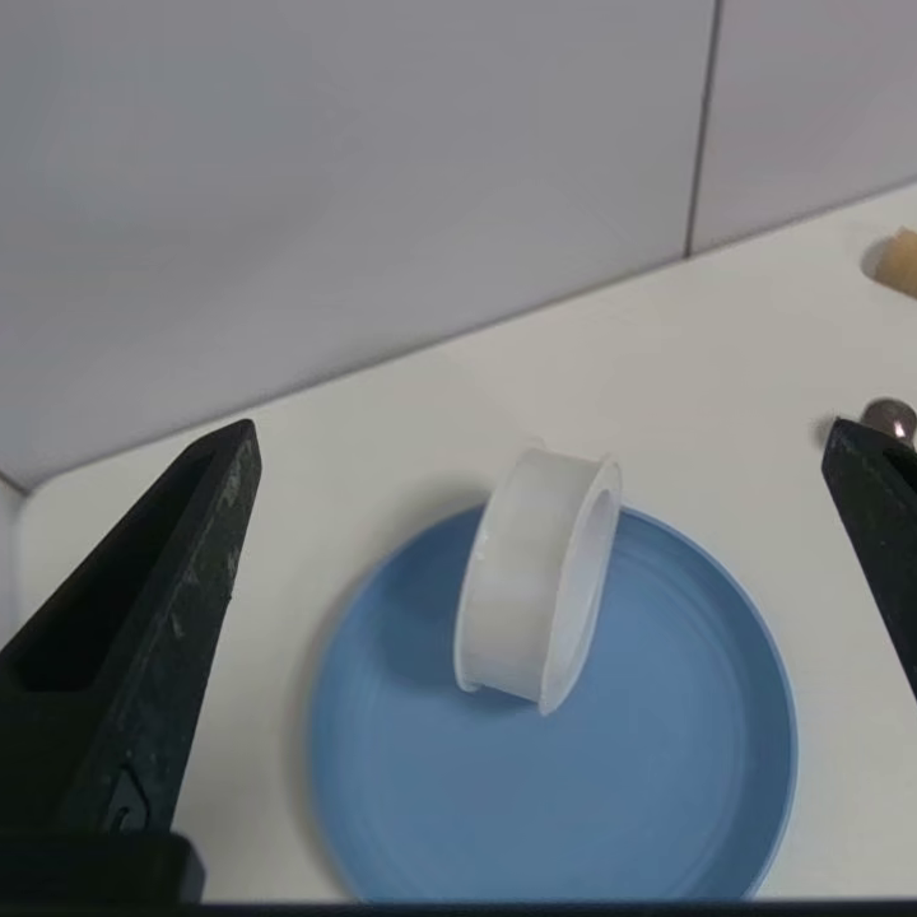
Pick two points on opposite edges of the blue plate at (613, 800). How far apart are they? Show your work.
Actual span ~ 19.7 cm
Opposite edges: (311, 704), (791, 704)
Apparent span = 791 - 311 = 480 px
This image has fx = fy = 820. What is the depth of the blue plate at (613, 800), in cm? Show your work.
Distance = focal length * actual span / apparent span = 820 * 19.7 / 480 = 33.7 cm
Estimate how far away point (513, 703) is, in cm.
36.1
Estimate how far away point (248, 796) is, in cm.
36.3
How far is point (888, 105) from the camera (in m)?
0.422
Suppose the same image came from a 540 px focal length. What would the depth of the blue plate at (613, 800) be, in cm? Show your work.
Distance = focal length * actual span / apparent span = 540 * 19.7 / 480 = 22.2 cm
